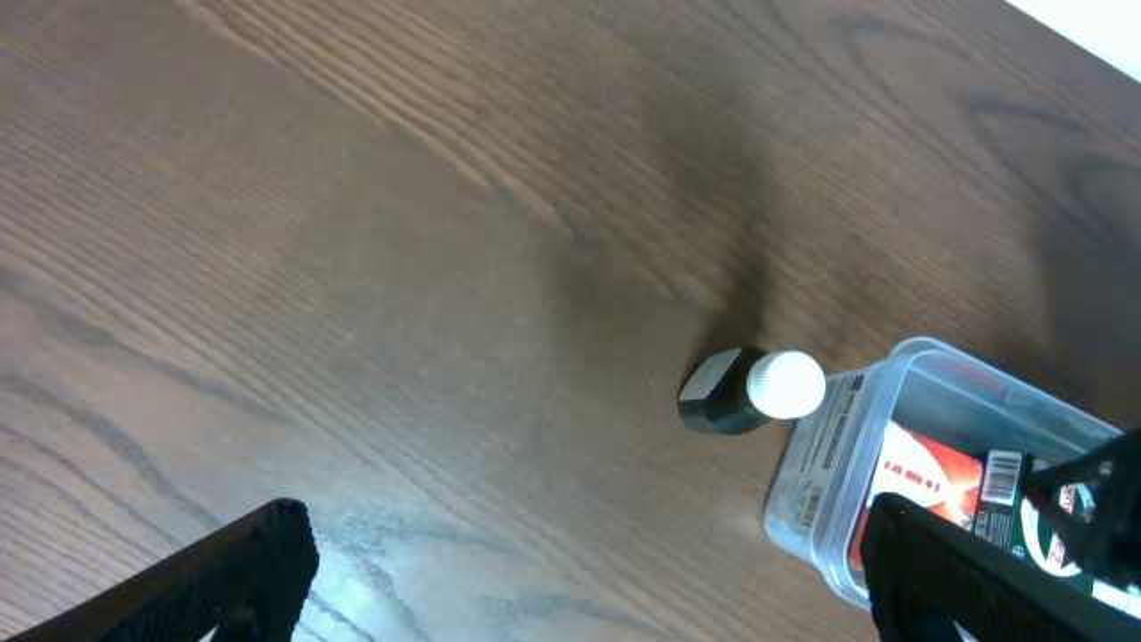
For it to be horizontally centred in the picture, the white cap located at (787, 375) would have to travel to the left.
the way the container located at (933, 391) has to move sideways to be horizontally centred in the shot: left.
